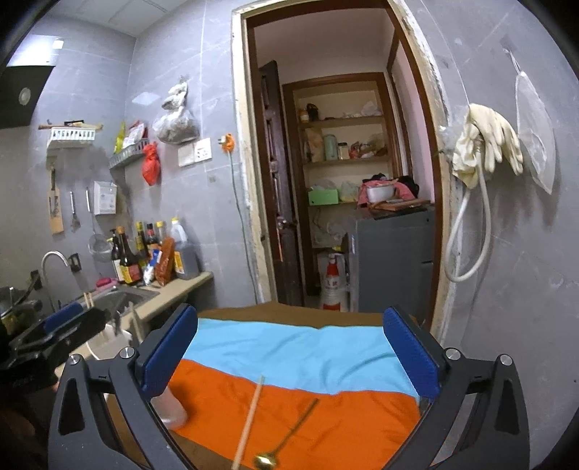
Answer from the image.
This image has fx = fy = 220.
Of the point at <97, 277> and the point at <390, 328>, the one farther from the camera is the point at <97, 277>.
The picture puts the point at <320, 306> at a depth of 1.86 m.
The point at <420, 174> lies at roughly 1.33 m from the camera.
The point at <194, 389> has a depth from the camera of 0.29 m.
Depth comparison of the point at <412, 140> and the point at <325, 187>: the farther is the point at <325, 187>.
